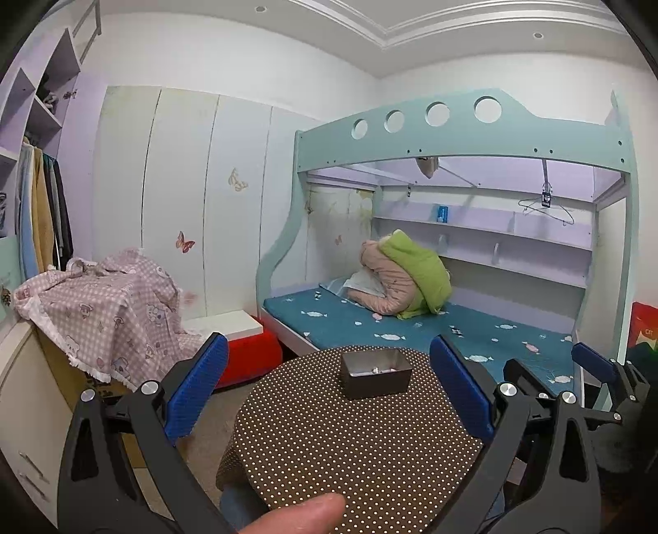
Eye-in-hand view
the teal bunk bed at (x=452, y=329) minus the brown polka-dot cloth at (x=354, y=444) depth:
1.06 meters
d(the brown polka-dot cloth at (x=354, y=444), the red-and-white low box at (x=243, y=345)):
1.13 meters
sensor-to-red-and-white low box at (x=243, y=345) distance:
1.34 meters
point-to-point distance pixel (x=208, y=92)–pixel (x=137, y=304):
1.34 meters
camera-to-pixel (x=208, y=92) distance:
1.21 meters
pixel (x=250, y=218) depth (from camera):
1.61 meters
camera depth of pixel (x=369, y=74):
2.03 meters
depth at pixel (x=137, y=304):
0.72 meters
